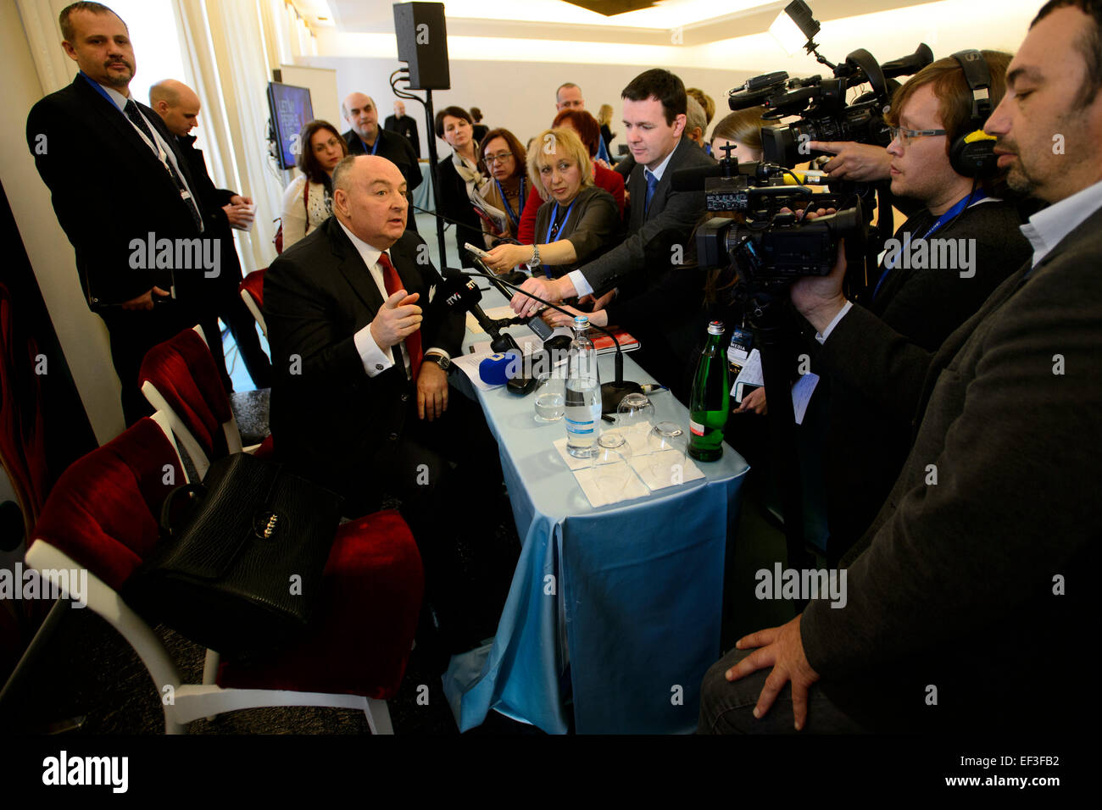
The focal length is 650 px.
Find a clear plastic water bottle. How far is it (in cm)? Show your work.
Pixel: (582, 392)
Opposite edges: (582, 315), (583, 457)
Size in pixels = sqrt((583 - 582)^2 + (457 - 315)^2) = 142 px
Real size ≈ 28.7 cm
Distance from the camera = focal length * real size / size in pixels = 650 * 28.7 / 142 = 131.4 cm
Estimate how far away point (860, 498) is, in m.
1.222
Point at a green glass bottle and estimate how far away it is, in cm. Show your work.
Pixel: (709, 399)
Opposite edges: (704, 461), (716, 321)
Size in pixels = sqrt((716 - 704)^2 + (461 - 321)^2) = 141 px
Real size ≈ 26.7 cm
Distance from the camera = focal length * real size / size in pixels = 650 * 26.7 / 141 = 123.1 cm
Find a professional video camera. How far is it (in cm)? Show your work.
Pixel: (826, 105)
Opposite edges: (734, 109), (932, 58)
Size in pixels = sqrt((932 - 734)^2 + (109 - 58)^2) = 204 px
Real size ≈ 46.3 cm
Distance from the camera = focal length * real size / size in pixels = 650 * 46.3 / 204 = 147.5 cm
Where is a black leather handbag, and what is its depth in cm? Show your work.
Pixel: (238, 557)
Opposite edges: (169, 625), (313, 484)
Size in pixels = sqrt((313 - 169)^2 + (625 - 484)^2) = 202 px
Real size ≈ 32.6 cm
Distance from the camera = focal length * real size / size in pixels = 650 * 32.6 / 202 = 104.9 cm
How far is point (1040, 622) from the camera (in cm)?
76.6
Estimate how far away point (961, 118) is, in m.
1.122
